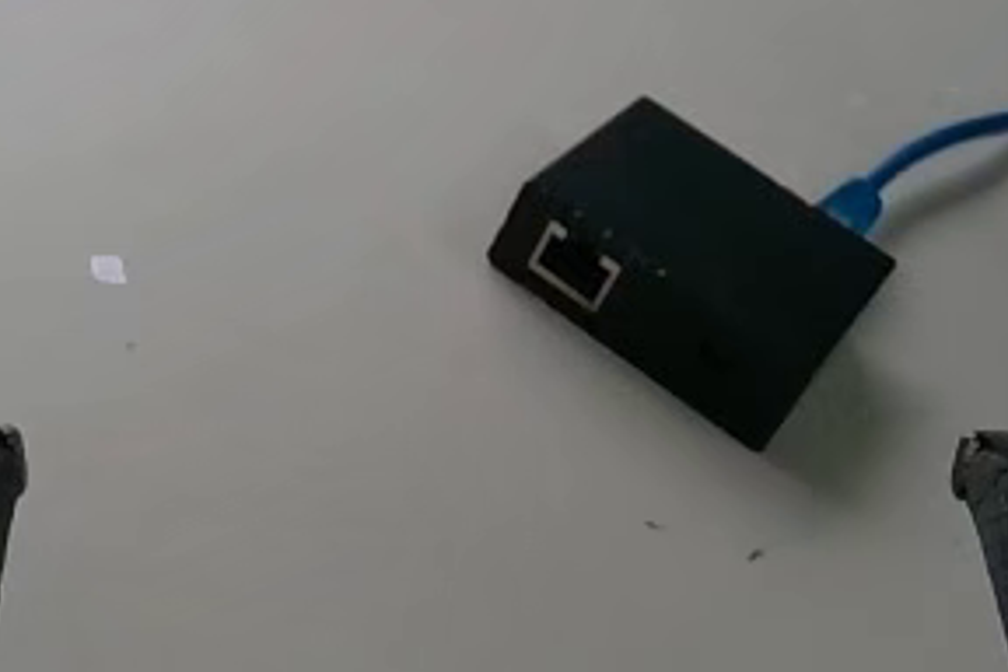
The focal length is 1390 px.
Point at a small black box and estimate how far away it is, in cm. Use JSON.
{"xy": [701, 271], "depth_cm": 23.5}
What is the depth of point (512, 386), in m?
0.230
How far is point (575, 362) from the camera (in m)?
0.239
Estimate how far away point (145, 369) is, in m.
0.208
